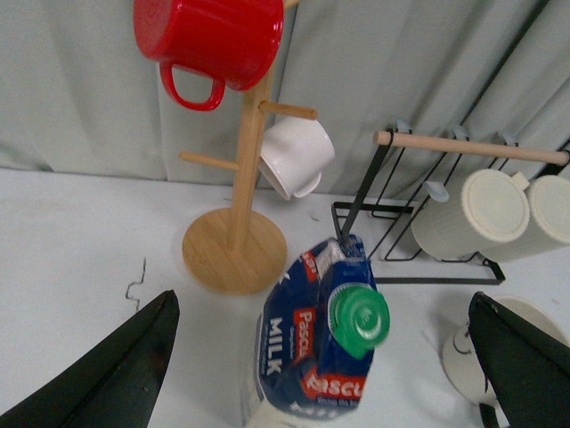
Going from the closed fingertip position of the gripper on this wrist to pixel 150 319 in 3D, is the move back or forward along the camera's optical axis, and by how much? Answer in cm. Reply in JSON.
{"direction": "back", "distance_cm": 1.8}

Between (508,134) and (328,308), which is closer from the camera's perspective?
(328,308)

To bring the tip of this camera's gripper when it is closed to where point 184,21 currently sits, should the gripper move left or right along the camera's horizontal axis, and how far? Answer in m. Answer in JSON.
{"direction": "left", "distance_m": 0.063}

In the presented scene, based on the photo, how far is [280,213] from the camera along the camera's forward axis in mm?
497

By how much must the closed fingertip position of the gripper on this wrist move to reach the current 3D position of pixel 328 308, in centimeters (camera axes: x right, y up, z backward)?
(1.4, -2.6, -8.7)

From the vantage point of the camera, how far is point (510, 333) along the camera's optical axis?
0.270ft

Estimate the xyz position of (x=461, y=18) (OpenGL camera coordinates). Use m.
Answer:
(0.170, 0.194, -0.339)

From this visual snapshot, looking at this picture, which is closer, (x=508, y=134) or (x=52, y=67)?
(x=52, y=67)

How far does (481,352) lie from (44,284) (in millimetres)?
412

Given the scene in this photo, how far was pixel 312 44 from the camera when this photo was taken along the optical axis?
0.328 metres

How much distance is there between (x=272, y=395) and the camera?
223 millimetres

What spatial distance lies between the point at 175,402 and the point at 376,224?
344 millimetres

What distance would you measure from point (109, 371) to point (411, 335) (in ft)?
1.313

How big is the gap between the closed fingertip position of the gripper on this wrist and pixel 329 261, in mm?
109

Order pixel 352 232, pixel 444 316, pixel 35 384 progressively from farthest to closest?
pixel 352 232
pixel 444 316
pixel 35 384

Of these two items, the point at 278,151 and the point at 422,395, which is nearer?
the point at 278,151

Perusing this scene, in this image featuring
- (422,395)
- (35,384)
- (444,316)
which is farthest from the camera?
(444,316)

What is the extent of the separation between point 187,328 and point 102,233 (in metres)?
0.161

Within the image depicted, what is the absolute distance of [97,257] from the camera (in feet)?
1.317

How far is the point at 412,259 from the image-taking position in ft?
1.581

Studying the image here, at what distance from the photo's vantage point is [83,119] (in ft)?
1.266

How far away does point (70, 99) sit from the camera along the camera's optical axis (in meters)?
0.362

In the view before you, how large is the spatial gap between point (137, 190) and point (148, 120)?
4.58 inches

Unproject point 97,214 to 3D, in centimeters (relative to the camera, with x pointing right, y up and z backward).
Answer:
(-23.3, 0.6, -43.9)

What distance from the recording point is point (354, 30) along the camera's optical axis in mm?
321

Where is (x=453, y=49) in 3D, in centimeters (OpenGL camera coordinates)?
(17.2, 17.4, -36.0)

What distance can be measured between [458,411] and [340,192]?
12.19 inches
